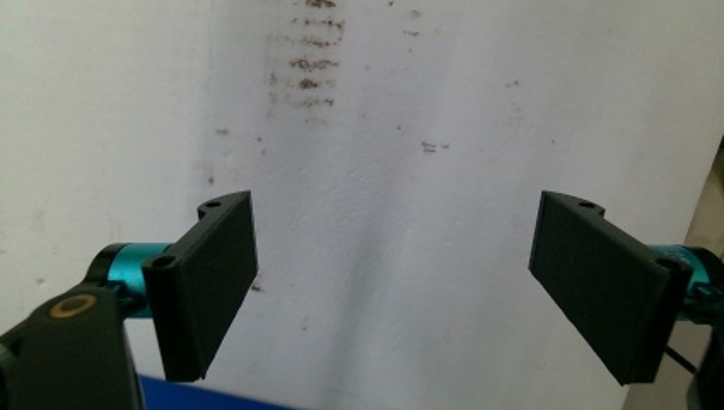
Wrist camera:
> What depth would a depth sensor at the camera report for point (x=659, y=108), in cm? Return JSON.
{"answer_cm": 21.2}
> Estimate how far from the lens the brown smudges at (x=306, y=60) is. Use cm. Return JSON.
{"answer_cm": 21.8}
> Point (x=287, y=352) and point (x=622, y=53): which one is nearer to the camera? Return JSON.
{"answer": "point (x=622, y=53)"}
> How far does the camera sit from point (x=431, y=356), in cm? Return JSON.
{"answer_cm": 25.1}
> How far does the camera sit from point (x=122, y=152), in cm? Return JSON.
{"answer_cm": 23.6}
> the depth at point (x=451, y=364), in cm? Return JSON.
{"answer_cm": 25.1}
